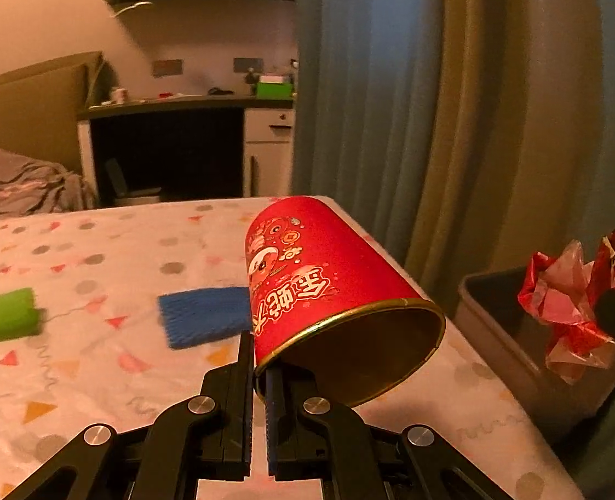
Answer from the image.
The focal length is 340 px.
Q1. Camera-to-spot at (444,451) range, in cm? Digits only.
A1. 6.0

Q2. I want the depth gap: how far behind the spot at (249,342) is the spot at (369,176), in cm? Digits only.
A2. 70.6

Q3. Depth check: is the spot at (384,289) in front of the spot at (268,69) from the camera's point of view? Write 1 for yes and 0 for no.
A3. 1

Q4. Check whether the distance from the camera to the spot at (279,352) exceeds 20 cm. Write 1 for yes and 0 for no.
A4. 0

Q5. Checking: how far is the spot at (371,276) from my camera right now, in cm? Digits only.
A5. 10.9

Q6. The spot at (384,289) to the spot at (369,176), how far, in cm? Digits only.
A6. 74.6

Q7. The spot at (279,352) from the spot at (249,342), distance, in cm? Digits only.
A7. 1.7

